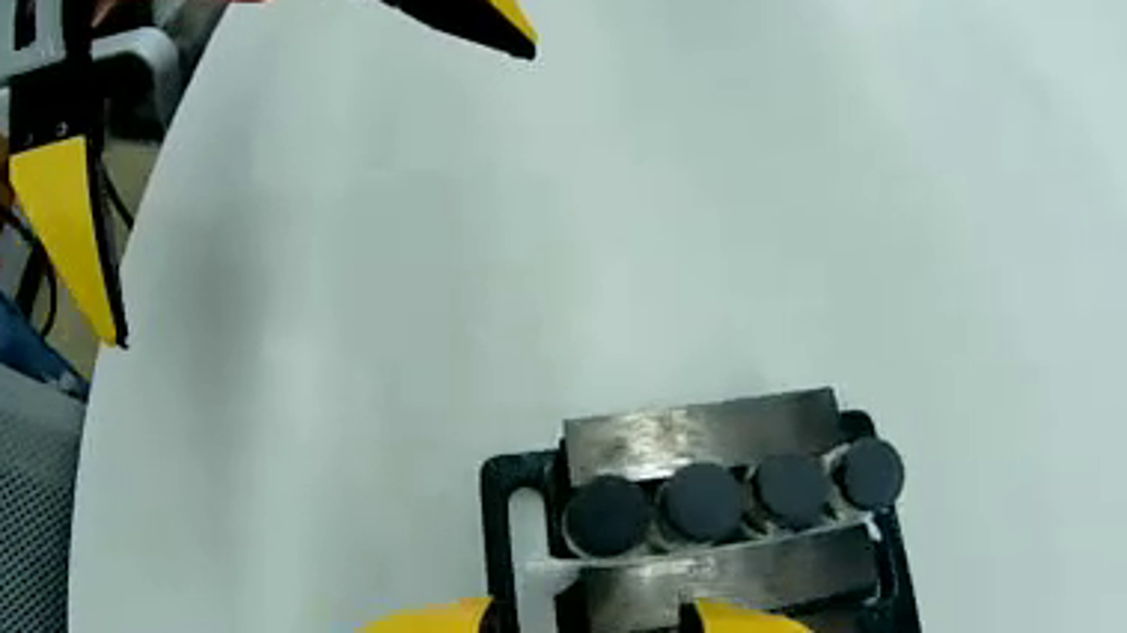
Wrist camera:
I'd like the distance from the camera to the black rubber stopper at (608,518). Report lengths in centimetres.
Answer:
13.6 cm
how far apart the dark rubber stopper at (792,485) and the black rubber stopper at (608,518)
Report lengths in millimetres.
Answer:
44 mm
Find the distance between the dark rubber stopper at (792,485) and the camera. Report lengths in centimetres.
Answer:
13.8 cm
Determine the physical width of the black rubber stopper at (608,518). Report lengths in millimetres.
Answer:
20 mm
